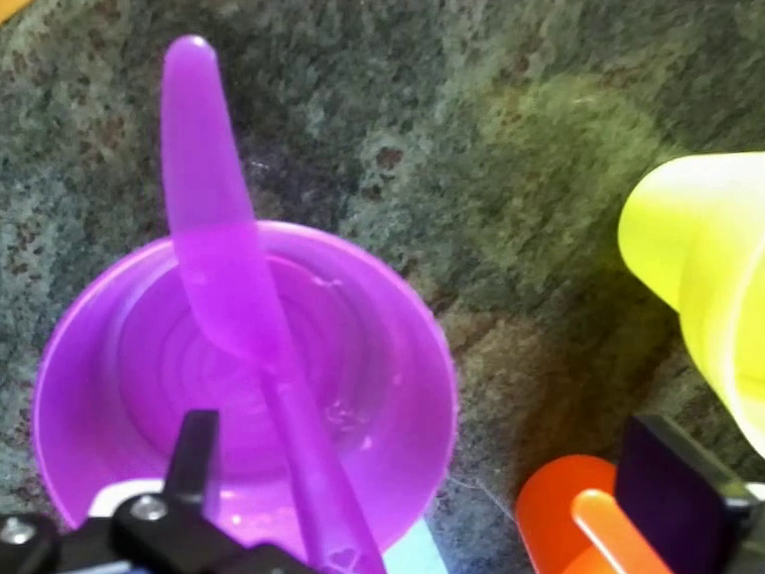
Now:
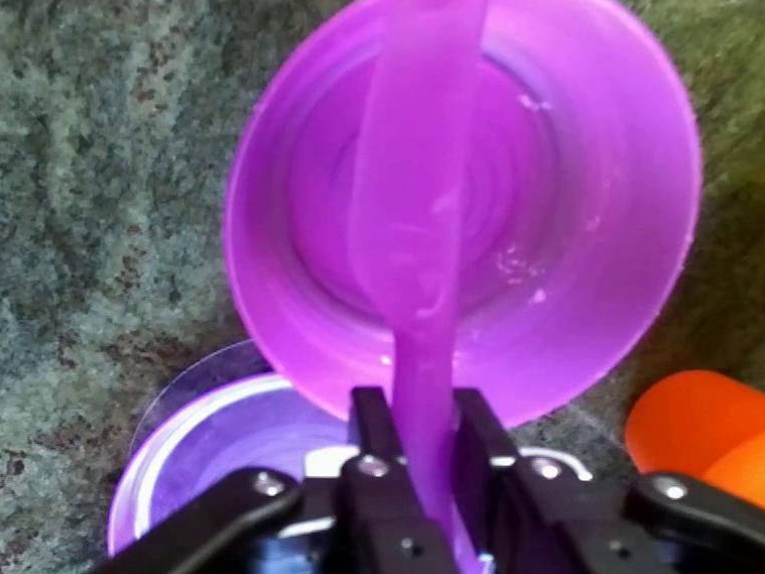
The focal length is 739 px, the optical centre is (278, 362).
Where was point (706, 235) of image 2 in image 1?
[560, 335]
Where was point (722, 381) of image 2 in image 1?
[595, 465]
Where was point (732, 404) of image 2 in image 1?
hidden
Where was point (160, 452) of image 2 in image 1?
out of view
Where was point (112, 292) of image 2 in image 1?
[14, 441]
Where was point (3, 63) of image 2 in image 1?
out of view
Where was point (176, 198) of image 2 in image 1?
hidden
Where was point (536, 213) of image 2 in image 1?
[354, 375]
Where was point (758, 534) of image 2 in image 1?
on the gripper
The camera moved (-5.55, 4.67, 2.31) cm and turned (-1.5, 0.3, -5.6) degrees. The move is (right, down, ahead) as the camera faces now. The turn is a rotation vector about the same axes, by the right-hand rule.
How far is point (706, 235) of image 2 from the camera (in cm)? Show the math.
Same point in image 1: (560, 335)
Lens distortion: small
Without the rotation = (560, 335) rotated by (1.5, -0.3, 5.6) degrees = (558, 343)
Parallax in x = 558 - 706 = -148 px
Pixels from centre = 558 - 278 = 280 px
Depth = (focal length * move right - pixels from centre * move ahead) / parallax = (739 * (-5.55) - 280 * 2.31) / (-148) = (-4101.45 - 646.8) / (-148) = -4748.25 / (-148) = 32.1 cm
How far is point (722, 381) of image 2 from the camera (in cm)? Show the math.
Same point in image 1: (595, 465)
Lens distortion: small
Without the rotation = (595, 465) rotated by (1.5, -0.3, 5.6) degrees = (579, 475)
Parallax in x = 579 - 722 = -143 px
Pixels from centre = 579 - 278 = 301 px
Depth = (focal length * move right - pixels from centre * move ahead) / parallax = (739 * (-5.55) - 301 * 2.31) / (-143) = (-4101.45 - 695.31) / (-143) = -4796.76 / (-143) = 33.5 cm
